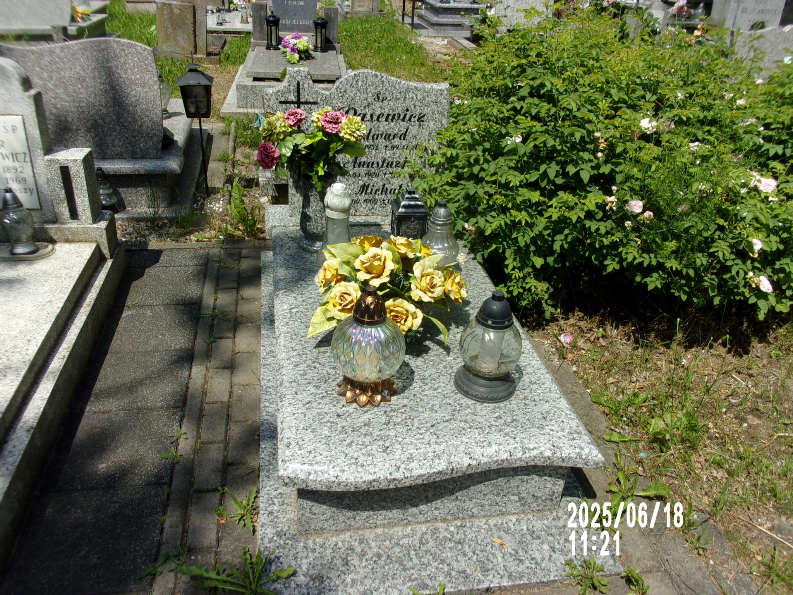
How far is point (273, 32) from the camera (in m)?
6.56
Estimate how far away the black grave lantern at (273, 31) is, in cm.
663.4
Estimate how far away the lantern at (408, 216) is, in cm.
257.8
